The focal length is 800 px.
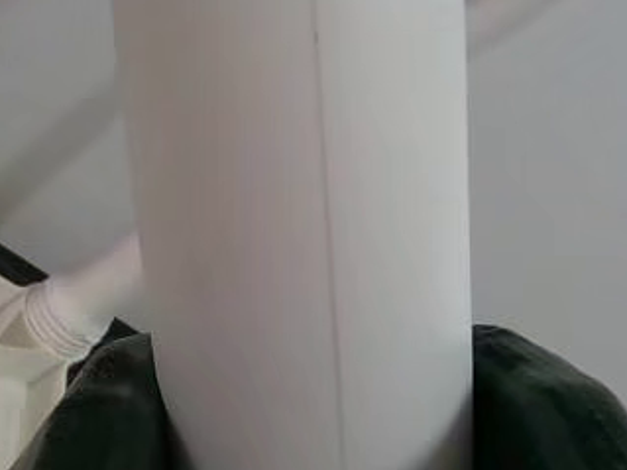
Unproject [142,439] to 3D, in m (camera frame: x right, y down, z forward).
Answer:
(-0.015, 0.018, 0.069)

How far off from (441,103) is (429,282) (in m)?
0.016

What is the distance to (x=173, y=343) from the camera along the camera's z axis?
74 mm

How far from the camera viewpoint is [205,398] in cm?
7.1

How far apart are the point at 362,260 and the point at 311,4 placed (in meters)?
0.021

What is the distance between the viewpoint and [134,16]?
7.3cm

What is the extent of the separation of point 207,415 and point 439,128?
33mm

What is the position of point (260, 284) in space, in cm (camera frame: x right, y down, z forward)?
(-0.5, 0.4, 6.9)

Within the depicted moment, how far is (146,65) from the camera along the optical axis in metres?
0.072

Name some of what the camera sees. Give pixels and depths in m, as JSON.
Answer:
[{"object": "long white plastic table leg", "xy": [299, 315], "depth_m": 0.069}]

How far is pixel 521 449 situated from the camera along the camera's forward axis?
0.070m

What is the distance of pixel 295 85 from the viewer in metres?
0.067

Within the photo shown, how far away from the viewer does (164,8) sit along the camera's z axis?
7.0cm

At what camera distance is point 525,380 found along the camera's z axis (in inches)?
2.92
